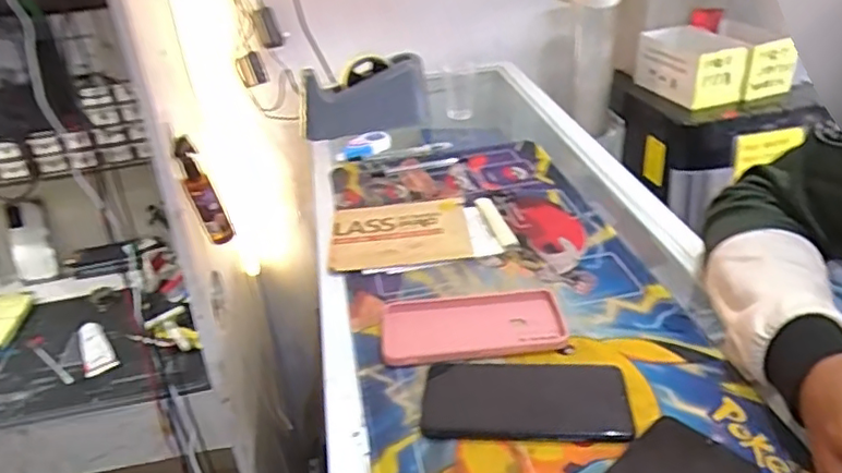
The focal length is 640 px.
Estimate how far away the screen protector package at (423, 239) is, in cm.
74.1
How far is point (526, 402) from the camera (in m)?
0.517
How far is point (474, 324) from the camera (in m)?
0.585
